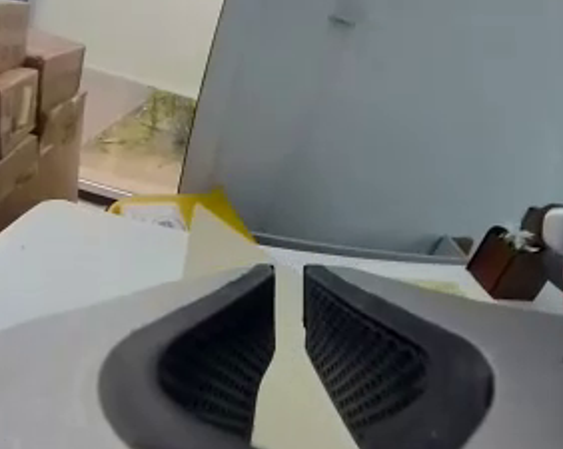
Can you see whether point (552, 166) or point (166, 22) is farther from the camera? Answer: point (552, 166)
So how far is point (442, 232) from point (356, 182) (millimetres)? Digits only. Answer: 553
How far does the camera sit from point (356, 182) (millimetres)? Digits only. Answer: 1116
Depth reading at point (62, 2) (millimetres)? Digits only. Answer: 871
